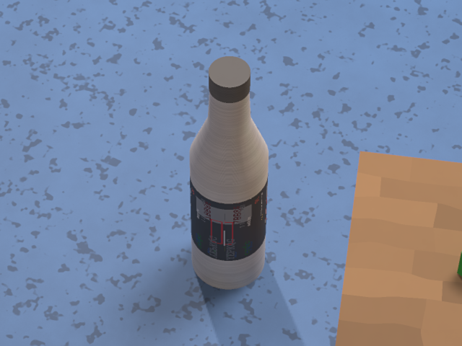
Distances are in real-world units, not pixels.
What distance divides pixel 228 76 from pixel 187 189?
246mm

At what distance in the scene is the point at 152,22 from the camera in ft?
4.962

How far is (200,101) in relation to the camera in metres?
1.453

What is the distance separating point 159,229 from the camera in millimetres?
1366

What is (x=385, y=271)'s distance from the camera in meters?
1.340

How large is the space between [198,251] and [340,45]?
0.290 metres

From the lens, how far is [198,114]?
144.4 centimetres

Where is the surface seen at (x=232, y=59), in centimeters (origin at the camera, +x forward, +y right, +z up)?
(117.3, 0.1, 8.1)

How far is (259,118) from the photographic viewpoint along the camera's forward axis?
4.729ft

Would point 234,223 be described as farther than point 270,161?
No

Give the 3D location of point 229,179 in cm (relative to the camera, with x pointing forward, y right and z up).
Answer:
(121.8, -0.1, -0.5)

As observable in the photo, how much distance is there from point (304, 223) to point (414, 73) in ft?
0.651

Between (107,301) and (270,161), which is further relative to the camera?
(270,161)

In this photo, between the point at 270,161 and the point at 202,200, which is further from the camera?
the point at 270,161

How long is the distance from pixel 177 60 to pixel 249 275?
0.829 feet

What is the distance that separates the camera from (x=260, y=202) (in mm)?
1258

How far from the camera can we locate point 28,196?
138.6 centimetres

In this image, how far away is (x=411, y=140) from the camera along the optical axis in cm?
142.6

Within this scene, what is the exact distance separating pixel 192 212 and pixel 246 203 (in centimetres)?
5.6

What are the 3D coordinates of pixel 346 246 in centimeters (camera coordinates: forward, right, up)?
(135.6, 9.6, -6.1)

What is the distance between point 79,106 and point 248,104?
0.301 m
